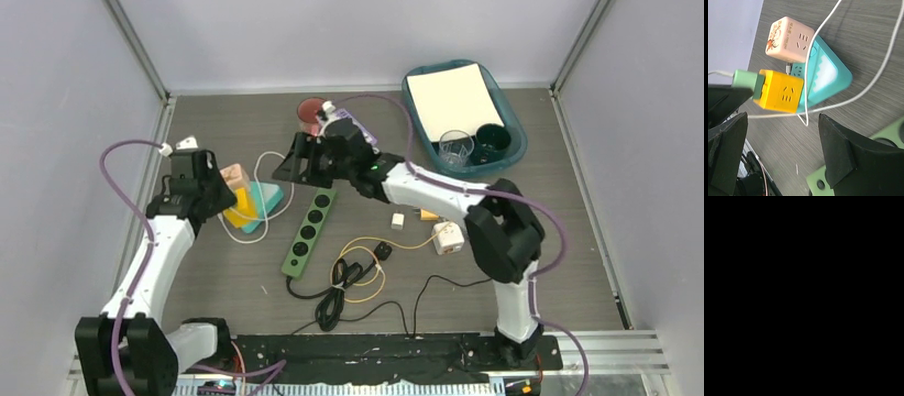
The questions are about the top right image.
Q1. Do you know how far the fingertips are from the yellow cube at x=780, y=92 in inches?
A1. about 3.9 inches

